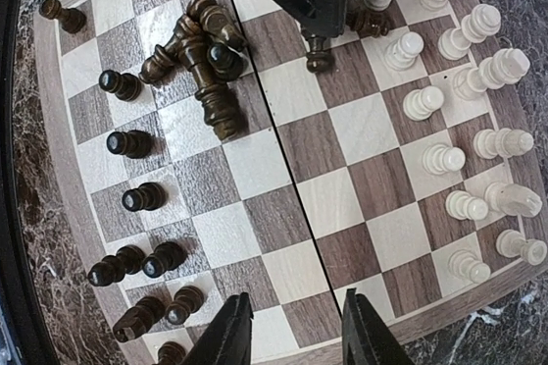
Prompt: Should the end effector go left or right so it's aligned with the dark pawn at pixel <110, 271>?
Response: It's left for the dark pawn at pixel <110, 271>.

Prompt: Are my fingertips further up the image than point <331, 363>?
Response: Yes.

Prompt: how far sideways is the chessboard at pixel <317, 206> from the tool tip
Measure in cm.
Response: Looks like 1.0 centimeters right.

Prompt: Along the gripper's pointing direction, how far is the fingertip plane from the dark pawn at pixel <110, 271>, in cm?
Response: About 3.4 centimeters along the axis.

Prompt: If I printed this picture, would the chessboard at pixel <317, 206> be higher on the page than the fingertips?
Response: Yes.

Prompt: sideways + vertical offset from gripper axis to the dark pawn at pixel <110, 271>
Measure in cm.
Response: Shift 9.0 centimeters left and 2.9 centimeters down.

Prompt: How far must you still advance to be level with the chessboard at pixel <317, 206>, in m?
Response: 0.076 meters in the pointing direction.

